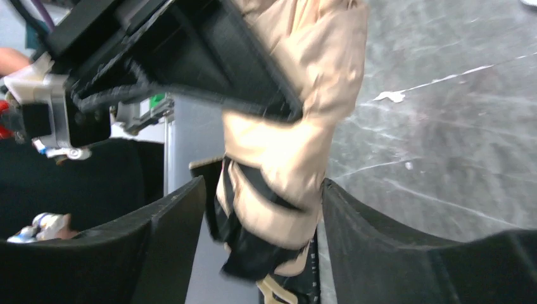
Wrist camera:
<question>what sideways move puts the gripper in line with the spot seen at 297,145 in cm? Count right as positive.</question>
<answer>1.8</answer>
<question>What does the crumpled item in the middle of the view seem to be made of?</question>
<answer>Soft fabric or cloth</answer>
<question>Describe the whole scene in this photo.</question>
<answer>A crumpled beige item with black stripes is in the middle of the view, next to a black mechanical part reaching in from the upper left. Two dark gripper fingers come in from the bottom corners. Behind them is a scuffed grey surface, with blurry clutter off to the left.</answer>
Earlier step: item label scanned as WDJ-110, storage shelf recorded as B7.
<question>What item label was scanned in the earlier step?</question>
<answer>The scanned item label was WDJ-110.</answer>
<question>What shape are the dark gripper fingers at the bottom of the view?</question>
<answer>They are long and angular, narrowing toward their tips.</answer>
